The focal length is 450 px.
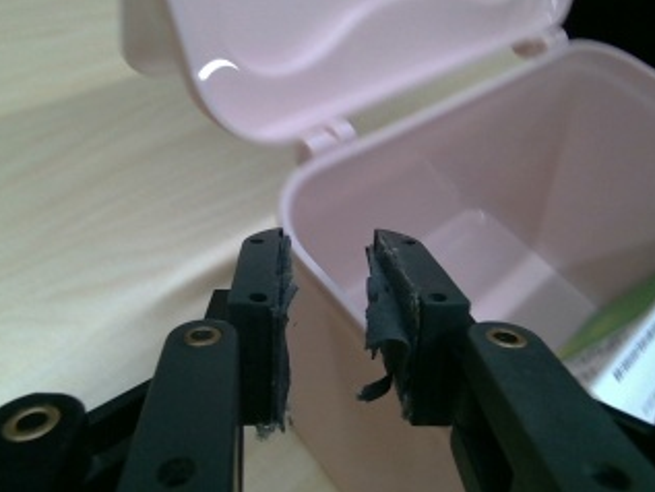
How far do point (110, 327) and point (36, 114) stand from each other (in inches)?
6.90

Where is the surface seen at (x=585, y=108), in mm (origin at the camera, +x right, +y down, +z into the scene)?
(138, -74, 251)

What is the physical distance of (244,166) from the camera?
30.8cm

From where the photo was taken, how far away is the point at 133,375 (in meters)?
0.212

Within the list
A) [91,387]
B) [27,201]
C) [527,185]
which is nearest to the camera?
[91,387]

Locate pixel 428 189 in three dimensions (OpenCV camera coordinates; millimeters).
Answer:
(52, -29, 236)

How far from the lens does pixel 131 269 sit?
0.799ft

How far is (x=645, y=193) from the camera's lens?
25.2cm

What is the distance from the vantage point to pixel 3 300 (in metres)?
0.217

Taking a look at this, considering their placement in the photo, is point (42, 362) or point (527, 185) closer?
point (42, 362)

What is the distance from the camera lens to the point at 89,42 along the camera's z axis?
35.0 centimetres

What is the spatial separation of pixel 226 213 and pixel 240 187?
25 millimetres

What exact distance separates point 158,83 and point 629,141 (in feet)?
1.021

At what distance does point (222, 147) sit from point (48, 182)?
4.49 inches

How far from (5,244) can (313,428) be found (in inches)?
7.66

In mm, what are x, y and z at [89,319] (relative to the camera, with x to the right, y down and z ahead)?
(-123, 38, 223)

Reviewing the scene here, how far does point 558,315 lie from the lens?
292 mm

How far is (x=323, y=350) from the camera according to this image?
0.141 m

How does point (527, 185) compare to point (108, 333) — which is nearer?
point (108, 333)

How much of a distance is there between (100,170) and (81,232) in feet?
0.165

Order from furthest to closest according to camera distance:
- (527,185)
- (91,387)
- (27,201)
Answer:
1. (527,185)
2. (27,201)
3. (91,387)

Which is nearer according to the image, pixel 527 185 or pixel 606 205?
pixel 606 205

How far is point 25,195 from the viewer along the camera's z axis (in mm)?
255
